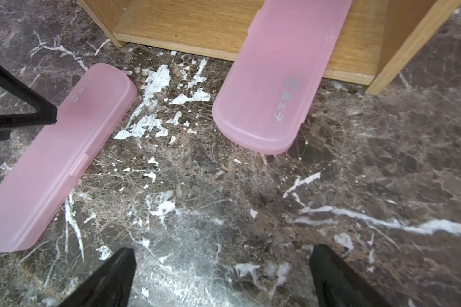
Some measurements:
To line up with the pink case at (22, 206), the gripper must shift left.
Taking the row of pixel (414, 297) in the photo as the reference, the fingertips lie above it.
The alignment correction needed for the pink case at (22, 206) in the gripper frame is 0.208 m to the left and 0.059 m down.
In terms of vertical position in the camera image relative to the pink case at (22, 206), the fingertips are further down.
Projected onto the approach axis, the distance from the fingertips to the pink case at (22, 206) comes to 0.097 m.
